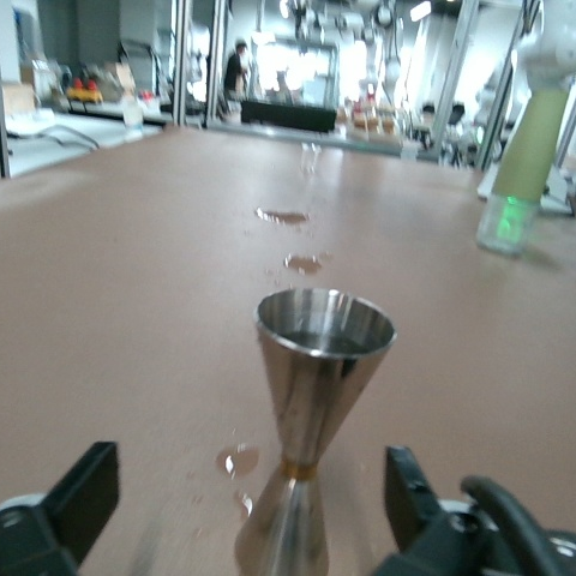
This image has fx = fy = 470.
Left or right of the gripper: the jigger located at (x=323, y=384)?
Right, I think.
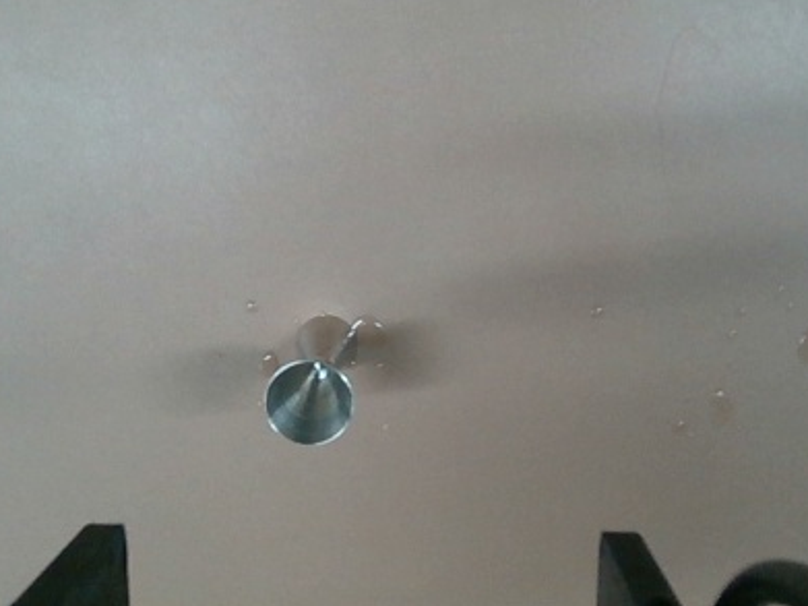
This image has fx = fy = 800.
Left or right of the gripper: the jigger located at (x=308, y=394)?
Left, I think.
